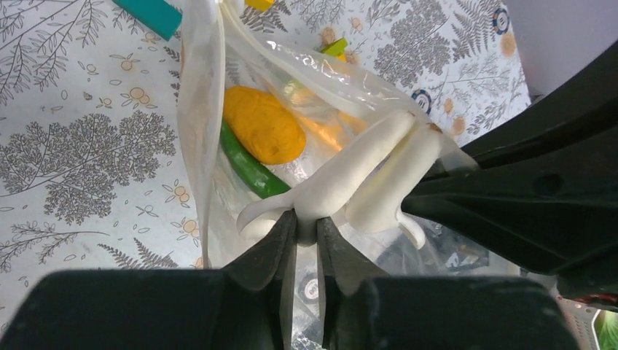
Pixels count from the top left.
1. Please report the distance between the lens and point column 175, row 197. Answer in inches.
11.9
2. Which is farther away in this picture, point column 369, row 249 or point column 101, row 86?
point column 369, row 249
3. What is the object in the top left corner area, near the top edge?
A teal object with straight edges, partly out of view.
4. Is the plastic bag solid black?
No, it's translucent and whitish.
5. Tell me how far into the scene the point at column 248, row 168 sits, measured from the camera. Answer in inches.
11.5
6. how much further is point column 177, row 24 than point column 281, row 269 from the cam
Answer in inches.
7.7
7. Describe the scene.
A black gripper holds a smooth white object over an open, translucent plastic bag. Inside the bag are a few items, including a yellow-orange one and a long green one. The surface beneath has a light covering printed with plants and flowers.
